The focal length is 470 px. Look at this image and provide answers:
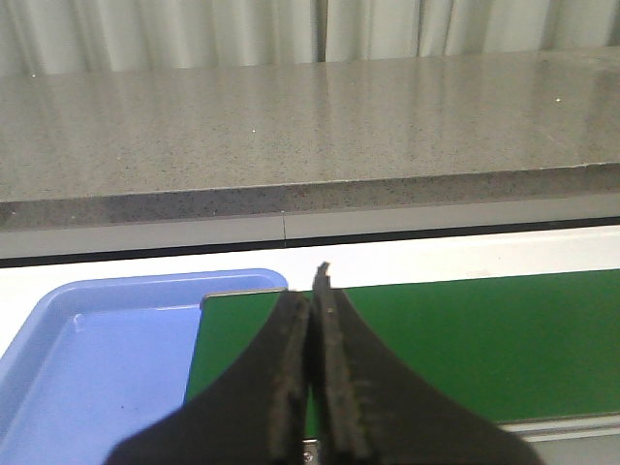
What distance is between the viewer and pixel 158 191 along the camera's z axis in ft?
1.879

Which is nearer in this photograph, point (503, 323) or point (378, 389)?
point (378, 389)

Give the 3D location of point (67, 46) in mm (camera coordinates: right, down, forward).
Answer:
(-565, -382, 1111)

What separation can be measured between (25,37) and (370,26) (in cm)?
79.7

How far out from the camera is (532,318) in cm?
39.9

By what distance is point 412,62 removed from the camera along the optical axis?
111.5cm

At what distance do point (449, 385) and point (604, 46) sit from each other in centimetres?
113.2

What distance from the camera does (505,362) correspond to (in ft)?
1.183

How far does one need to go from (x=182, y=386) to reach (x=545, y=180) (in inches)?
18.77

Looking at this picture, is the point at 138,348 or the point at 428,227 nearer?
the point at 138,348

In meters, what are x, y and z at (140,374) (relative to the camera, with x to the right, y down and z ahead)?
(-0.160, 0.154, 0.450)

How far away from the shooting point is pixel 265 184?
0.582 m

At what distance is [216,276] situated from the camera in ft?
1.723

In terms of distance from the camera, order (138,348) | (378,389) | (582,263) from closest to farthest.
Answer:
(378,389) < (138,348) < (582,263)

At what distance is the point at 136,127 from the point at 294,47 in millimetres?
503

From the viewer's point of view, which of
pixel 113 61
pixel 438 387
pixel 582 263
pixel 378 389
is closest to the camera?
pixel 378 389

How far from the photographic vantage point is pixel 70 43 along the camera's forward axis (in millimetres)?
1112

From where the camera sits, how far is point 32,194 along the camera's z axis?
0.578 meters

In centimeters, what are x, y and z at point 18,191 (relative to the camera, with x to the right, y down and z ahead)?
(-35.6, -2.4, 58.5)

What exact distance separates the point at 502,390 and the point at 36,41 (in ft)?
3.836

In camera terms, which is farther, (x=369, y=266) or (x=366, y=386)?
(x=369, y=266)

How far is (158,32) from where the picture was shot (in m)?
1.120

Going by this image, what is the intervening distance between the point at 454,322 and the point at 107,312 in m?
0.365
